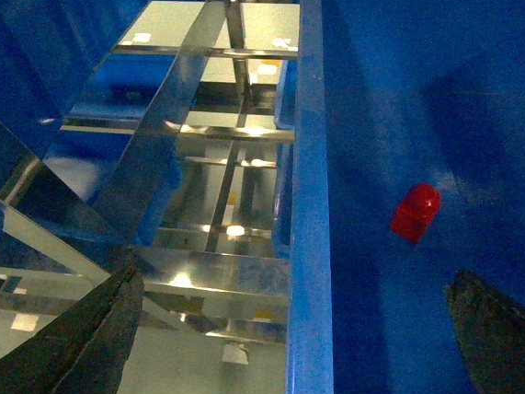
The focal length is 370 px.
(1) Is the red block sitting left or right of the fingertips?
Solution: right
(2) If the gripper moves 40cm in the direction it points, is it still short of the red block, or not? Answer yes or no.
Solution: no
